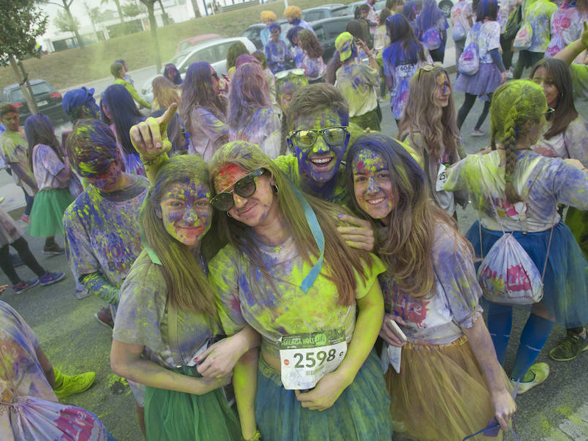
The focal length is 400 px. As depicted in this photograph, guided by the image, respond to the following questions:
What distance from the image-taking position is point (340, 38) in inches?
208

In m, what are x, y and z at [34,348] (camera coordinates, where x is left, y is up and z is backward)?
(1.24, -0.61, -1.89)

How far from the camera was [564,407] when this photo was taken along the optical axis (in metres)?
2.39

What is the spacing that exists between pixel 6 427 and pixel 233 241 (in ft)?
3.62

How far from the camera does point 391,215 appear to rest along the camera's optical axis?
1807 millimetres

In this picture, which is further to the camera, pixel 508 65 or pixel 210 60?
pixel 210 60

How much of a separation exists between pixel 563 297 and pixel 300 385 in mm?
1656

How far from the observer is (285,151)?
133 inches

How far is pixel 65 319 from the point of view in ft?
14.0

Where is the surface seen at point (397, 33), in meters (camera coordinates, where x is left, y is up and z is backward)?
(-1.38, 2.51, -5.48)

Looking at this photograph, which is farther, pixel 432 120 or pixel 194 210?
pixel 432 120

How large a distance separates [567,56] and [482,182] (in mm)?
1749

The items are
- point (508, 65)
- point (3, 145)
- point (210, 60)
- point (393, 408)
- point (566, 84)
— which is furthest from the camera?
point (210, 60)

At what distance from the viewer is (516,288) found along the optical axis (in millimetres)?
2072

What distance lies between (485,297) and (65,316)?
13.6ft

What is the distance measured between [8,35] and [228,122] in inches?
302

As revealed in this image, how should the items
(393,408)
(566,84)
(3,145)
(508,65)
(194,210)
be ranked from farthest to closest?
(508,65) > (3,145) > (566,84) > (393,408) > (194,210)

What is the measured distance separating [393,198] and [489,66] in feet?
16.8

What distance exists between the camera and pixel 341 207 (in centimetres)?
188

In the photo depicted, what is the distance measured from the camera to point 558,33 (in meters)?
5.57

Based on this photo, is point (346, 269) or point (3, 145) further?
point (3, 145)

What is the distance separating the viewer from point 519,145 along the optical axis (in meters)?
2.10

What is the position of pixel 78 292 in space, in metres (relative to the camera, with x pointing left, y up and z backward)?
(2.51, -0.84, -4.62)
